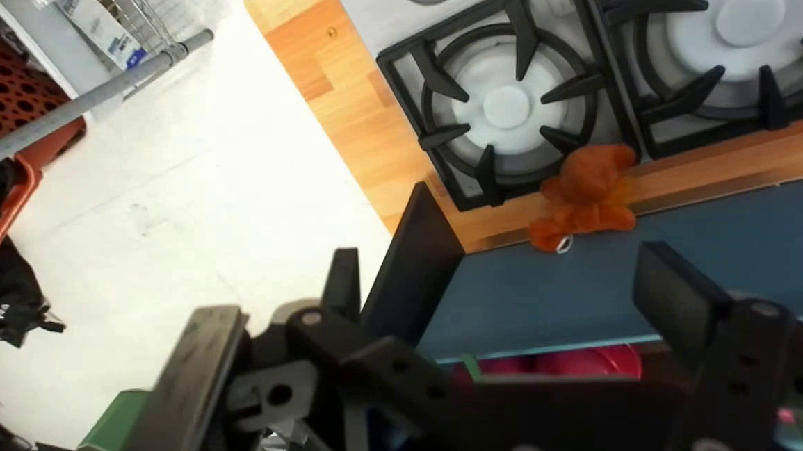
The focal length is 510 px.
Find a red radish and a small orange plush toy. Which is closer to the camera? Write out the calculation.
Red radish: at (583, 361), depth ≈ 27.7 cm
Small orange plush toy: at (586, 197), depth ≈ 31.0 cm
Comparison: 27.7 < 31.0
Answer: red radish
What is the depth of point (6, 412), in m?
2.709
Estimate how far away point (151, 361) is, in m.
1.950
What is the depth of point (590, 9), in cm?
29.5
